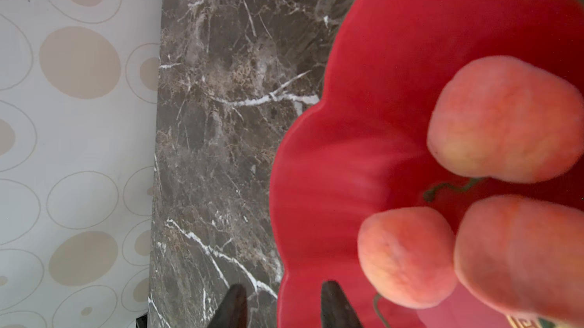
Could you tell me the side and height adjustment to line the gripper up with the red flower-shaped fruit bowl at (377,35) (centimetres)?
You'd go 3.7 cm to the right and 7.8 cm up.
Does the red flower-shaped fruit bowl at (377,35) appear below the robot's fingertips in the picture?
No.
